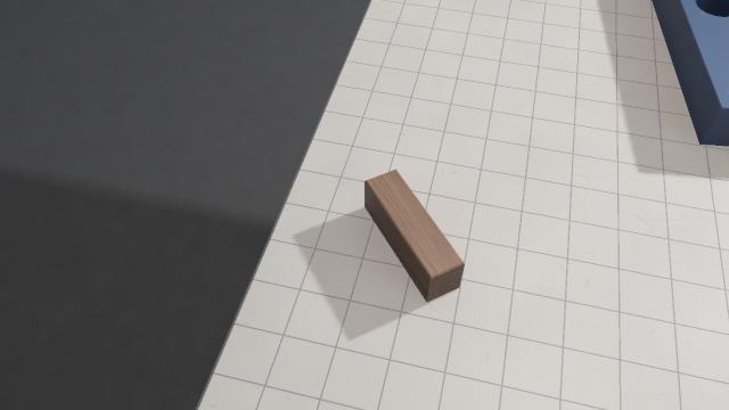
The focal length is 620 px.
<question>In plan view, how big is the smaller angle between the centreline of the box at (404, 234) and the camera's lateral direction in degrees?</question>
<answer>63</answer>
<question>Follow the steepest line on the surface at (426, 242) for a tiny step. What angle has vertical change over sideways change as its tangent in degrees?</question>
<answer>0</answer>
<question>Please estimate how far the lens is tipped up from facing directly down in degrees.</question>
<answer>39</answer>
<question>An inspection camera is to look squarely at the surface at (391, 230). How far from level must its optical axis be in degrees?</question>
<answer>1</answer>
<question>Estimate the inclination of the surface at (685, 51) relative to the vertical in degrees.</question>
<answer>0</answer>
